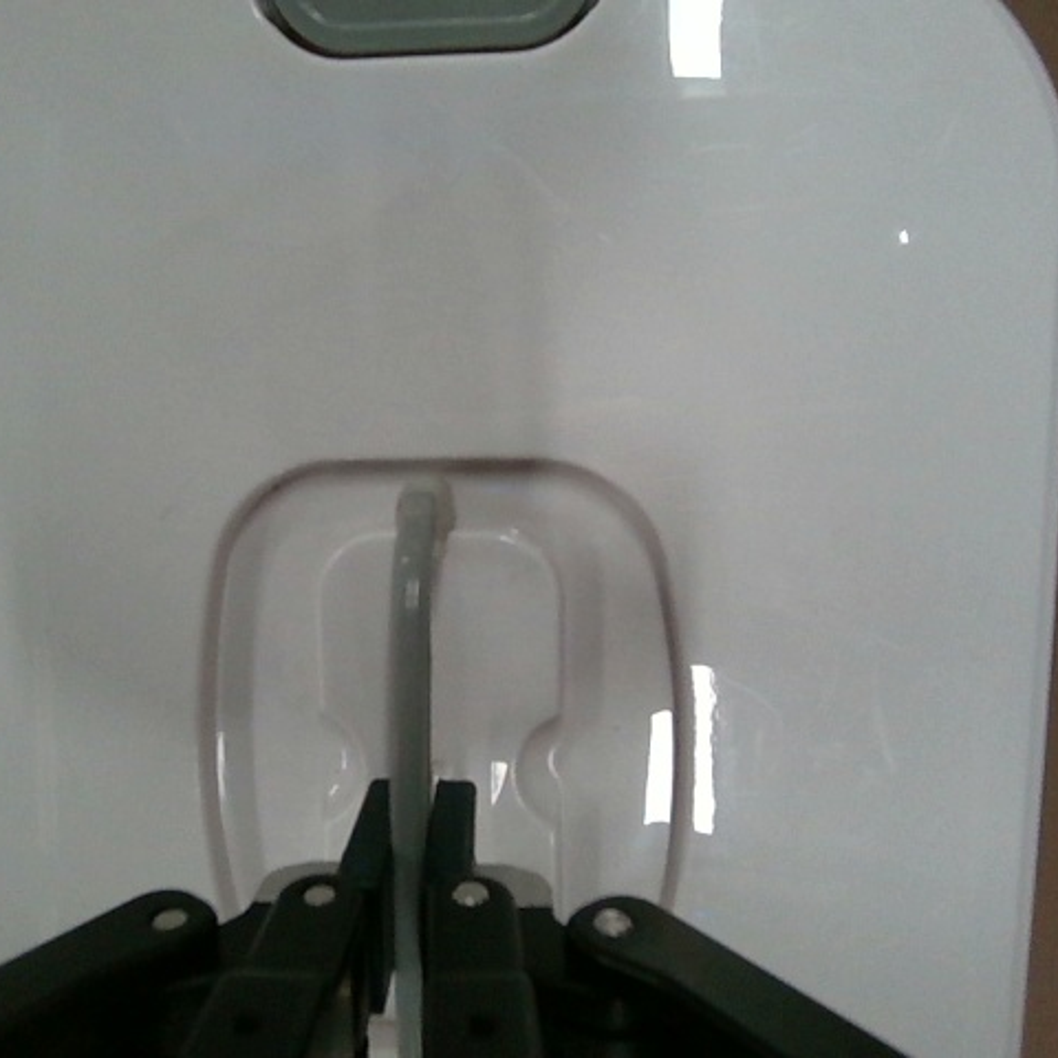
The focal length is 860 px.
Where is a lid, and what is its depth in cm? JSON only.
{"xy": [91, 441], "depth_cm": 16.9}
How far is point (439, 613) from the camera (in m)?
0.169
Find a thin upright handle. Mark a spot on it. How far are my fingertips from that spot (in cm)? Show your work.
Where the fingertips would meet: at (418, 861), depth ≈ 16.4 cm
Thin upright handle: at (415, 640), depth ≈ 16.3 cm
Ahead = object depth - fingertip depth = 16.3 - 16.4 = -0.1 cm
Right of the fingertips ≈ 0.0 cm
Down from the fingertips ≈ -4.3 cm
Distance = sqrt(ahead^2 + right^2 + down^2) = sqrt((-0.1)^2 + 0.0^2 + (-4.3)^2) = 4.3 cm
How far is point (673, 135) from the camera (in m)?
0.153
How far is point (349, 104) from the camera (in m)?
0.156
